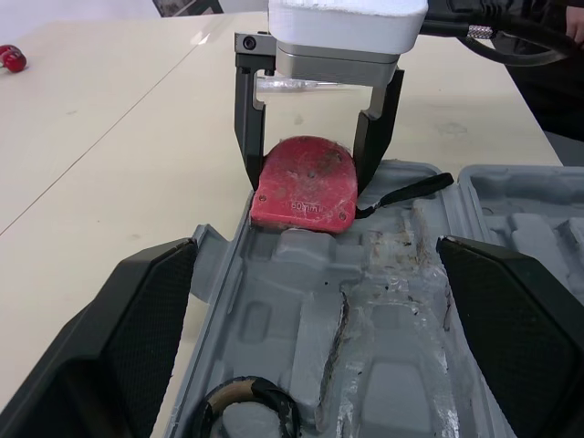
(1) I'm wondering whether the red tape measure at pixel column 305, row 190 is less wide than 10 centimeters.
Solution: Yes.
